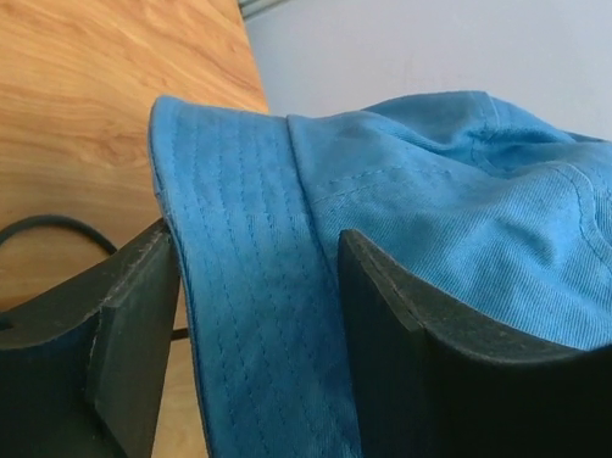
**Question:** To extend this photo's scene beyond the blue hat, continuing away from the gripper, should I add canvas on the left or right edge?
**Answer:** Right.

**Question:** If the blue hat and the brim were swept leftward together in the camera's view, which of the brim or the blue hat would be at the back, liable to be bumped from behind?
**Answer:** The blue hat.

